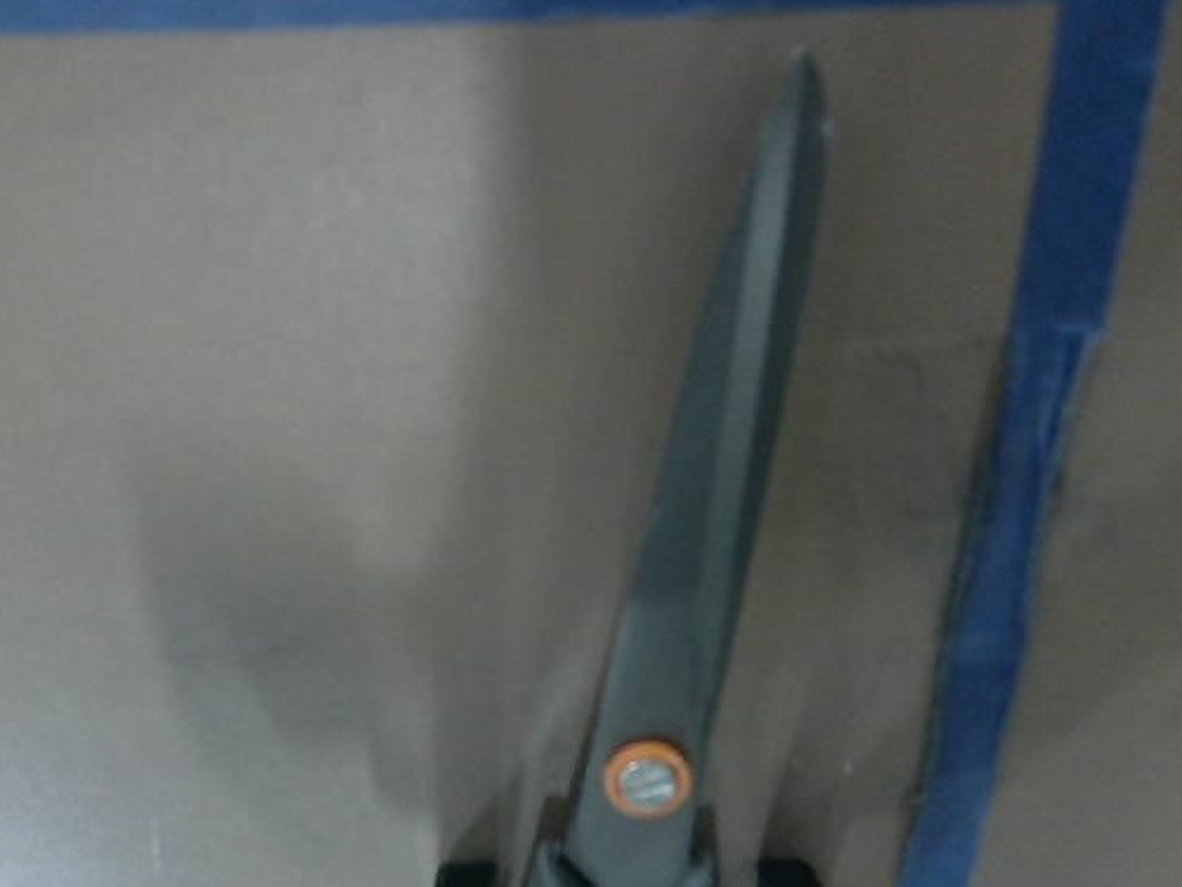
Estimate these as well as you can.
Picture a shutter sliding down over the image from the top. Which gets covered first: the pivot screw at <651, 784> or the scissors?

the scissors

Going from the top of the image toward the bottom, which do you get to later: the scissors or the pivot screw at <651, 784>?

the pivot screw

